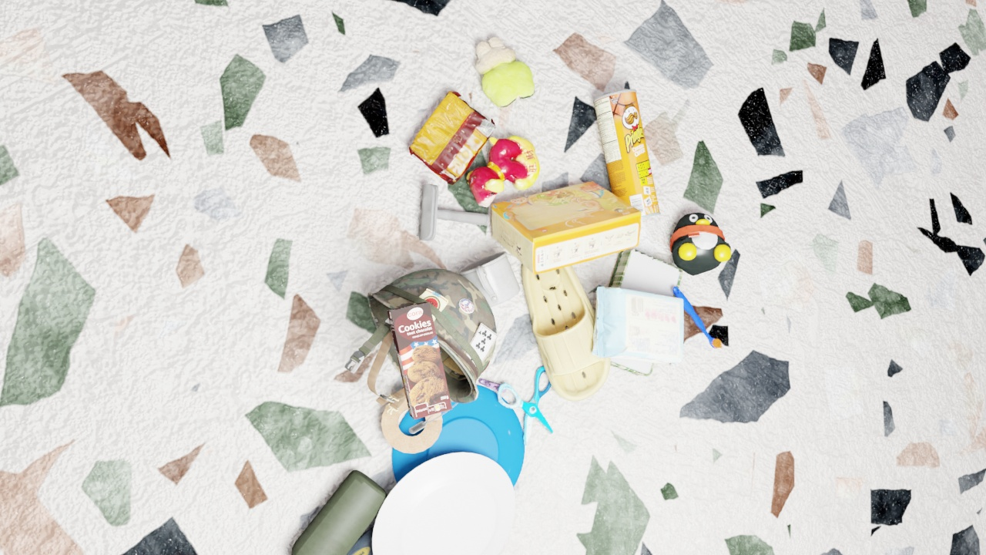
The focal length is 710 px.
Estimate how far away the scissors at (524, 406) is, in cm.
118.2
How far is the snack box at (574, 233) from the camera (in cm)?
113.5
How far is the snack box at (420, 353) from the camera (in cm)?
91.1
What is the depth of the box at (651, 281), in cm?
123.3
